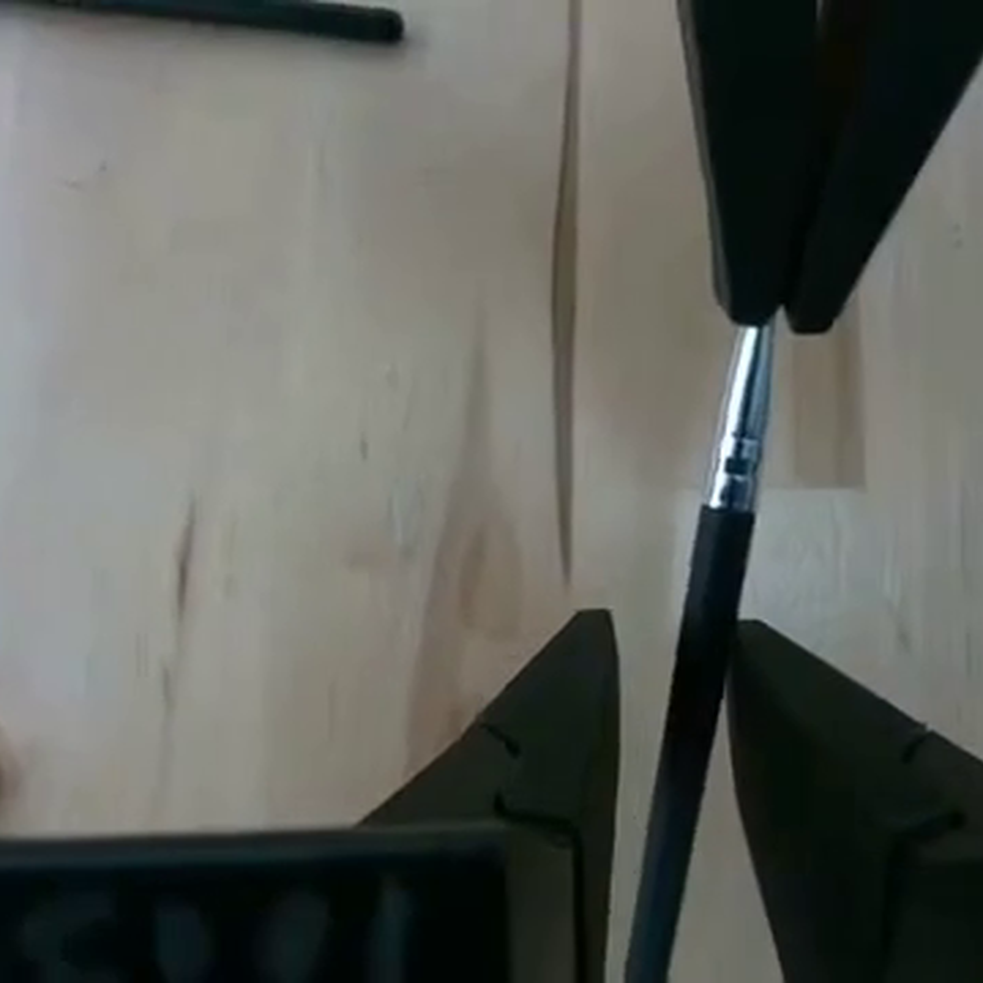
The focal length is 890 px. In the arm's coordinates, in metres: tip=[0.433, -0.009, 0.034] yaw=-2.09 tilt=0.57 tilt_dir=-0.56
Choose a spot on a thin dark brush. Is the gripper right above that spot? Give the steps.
Thin dark brush: pixel (697, 602)
Spot straight below the gripper: (668, 660)
Error right in the image: about 0.001 m
Error up in the image: about 0.005 m
Image right, in the arm's axes = (cos(yaw), sin(yaw)) = (cos(-2.09), sin(-2.09)) = (-0.496, -0.868)
Image up, in the arm's axes = (-sin(yaw), cos(yaw)) = (0.868, -0.496)
Move = error right * image right + error up * image up = 0.001 * (-0.496, -0.868) + 0.005 * (0.868, -0.496) = (0.004, -0.003) m
Target = tip + move = (0.433, -0.009) + (0.004, -0.003) = (0.437, -0.012) m
Distance to move = sqrt(0.004^2 + (-0.003)^2) = 0.005 m
Lined up (within 0.02 m)? 0.005 < 0.02, so yes
